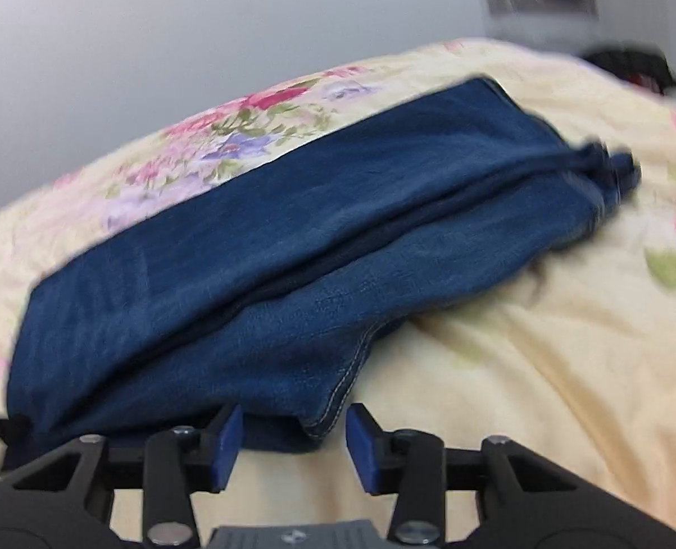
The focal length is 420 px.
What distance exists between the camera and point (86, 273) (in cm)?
33.2

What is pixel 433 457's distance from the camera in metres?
0.082

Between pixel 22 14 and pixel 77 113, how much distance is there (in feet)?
1.946

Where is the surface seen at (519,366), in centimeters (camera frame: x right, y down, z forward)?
(8.7, 4.2, 18.3)

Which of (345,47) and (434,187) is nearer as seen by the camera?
(434,187)

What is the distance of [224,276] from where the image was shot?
25.3 cm

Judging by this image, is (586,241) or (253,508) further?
(586,241)

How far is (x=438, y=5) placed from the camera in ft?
5.393

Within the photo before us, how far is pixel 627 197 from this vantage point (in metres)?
0.271

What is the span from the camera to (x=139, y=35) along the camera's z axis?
1412 mm

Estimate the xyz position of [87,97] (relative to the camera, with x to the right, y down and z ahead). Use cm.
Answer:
(-106.0, -80.6, 148.8)

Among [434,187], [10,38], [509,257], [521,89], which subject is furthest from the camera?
[10,38]

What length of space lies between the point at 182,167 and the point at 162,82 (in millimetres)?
1368

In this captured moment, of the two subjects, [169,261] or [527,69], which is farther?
[527,69]

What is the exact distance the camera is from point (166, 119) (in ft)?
5.358

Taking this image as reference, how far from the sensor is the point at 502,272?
21.1 centimetres

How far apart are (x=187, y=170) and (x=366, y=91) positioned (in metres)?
0.267

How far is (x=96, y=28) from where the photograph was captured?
134.0 centimetres

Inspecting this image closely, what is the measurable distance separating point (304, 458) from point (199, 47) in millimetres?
1785

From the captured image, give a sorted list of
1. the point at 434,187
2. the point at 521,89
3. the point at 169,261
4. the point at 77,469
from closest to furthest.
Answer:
1. the point at 77,469
2. the point at 434,187
3. the point at 169,261
4. the point at 521,89

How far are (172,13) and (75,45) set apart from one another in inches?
17.49

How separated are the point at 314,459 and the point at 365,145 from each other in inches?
11.22

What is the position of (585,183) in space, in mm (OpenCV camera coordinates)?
(180, -69, 263)
